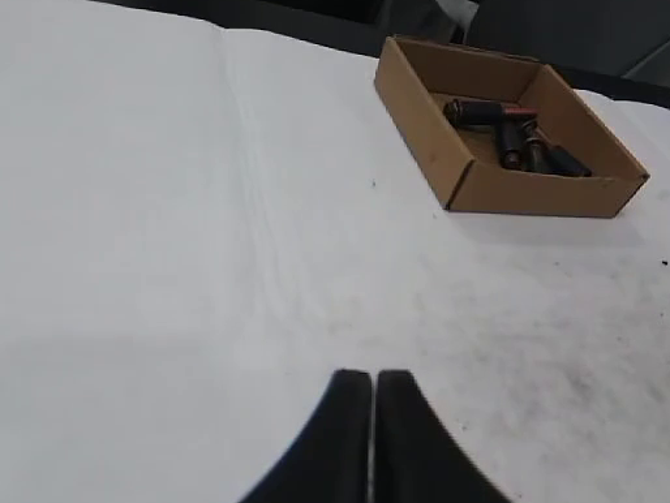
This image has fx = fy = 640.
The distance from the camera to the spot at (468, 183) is 39.1 cm.
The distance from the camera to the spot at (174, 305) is 28.9 cm.
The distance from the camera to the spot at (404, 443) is 8.9 cm.
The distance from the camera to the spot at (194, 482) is 23.4 cm.
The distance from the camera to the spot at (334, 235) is 35.6 cm.
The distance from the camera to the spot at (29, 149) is 33.4 cm.
